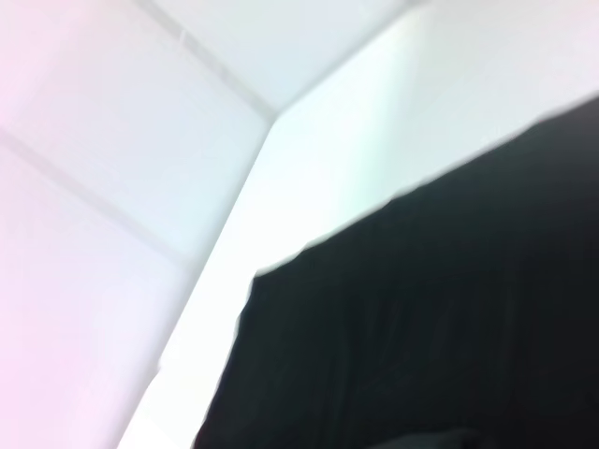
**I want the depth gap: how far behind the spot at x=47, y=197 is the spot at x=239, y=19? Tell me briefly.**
About 17.7 centimeters.

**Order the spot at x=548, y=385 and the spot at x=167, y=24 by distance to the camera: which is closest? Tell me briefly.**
Closer: the spot at x=548, y=385

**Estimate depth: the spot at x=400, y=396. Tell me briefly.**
The spot at x=400, y=396 sits about 43.2 centimeters away.

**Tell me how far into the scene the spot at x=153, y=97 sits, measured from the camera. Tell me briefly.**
The depth is 103.3 centimeters.

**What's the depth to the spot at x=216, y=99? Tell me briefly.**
Close to 112.0 centimeters.

